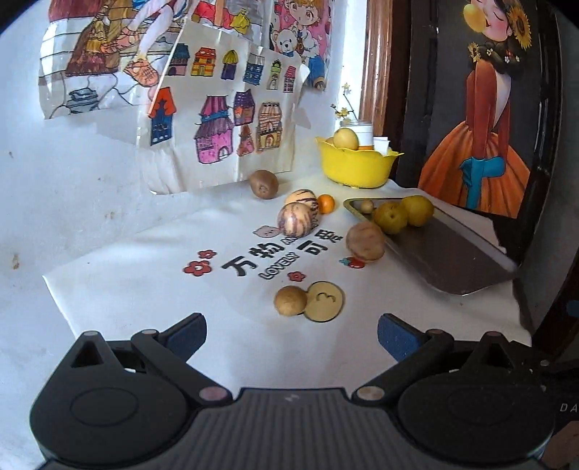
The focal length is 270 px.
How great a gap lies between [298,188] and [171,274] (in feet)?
1.26

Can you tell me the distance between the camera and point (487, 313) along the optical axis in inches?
9.33

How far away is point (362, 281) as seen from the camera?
0.933ft

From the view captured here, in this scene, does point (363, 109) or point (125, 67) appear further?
point (363, 109)

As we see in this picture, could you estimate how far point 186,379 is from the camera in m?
0.06

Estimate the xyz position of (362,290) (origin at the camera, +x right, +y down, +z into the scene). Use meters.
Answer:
(0.072, 0.040, 0.268)

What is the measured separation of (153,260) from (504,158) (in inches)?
48.66

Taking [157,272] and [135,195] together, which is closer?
[157,272]

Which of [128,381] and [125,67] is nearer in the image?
[128,381]

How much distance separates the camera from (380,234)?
0.978 feet

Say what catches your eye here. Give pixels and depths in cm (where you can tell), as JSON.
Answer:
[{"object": "kiwi", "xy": [263, 184], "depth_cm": 46.4}, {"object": "brown potato-like fruit", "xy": [364, 240], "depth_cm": 29.6}, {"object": "metal tray", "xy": [452, 260], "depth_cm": 33.6}, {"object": "small nut-like fruit", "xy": [366, 206]}, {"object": "small tan fruit", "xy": [290, 300], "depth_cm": 21.7}, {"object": "yellow bowl", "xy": [356, 166], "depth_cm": 55.8}]

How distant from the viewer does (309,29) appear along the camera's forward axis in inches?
18.00

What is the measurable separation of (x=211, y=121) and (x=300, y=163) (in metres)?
0.30

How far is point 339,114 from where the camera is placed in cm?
61.2

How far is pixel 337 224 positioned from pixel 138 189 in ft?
0.99

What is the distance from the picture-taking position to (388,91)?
603 millimetres

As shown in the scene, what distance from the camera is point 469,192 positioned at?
89.8cm

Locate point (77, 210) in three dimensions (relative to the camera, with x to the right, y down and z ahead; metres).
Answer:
(-0.259, -0.049, 0.247)
